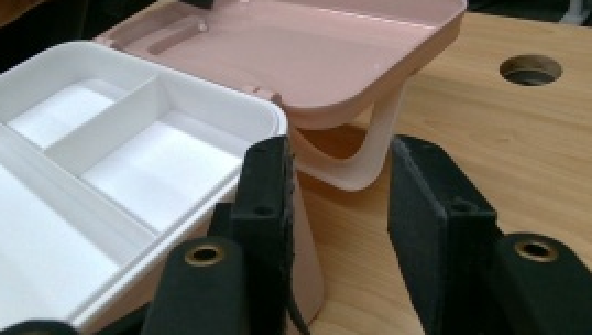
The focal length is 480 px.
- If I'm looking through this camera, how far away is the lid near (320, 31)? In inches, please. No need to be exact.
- 14 inches, roughly.
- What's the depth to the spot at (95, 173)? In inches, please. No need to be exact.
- About 10 inches.
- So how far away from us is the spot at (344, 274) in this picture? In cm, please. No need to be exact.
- The spot at (344, 274) sits about 30 centimeters away.
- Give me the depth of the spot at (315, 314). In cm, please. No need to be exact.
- It's 28 centimeters away.
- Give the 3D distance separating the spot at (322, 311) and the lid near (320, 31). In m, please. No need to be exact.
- Straight line: 0.19 meters.
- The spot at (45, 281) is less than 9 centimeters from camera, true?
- No.
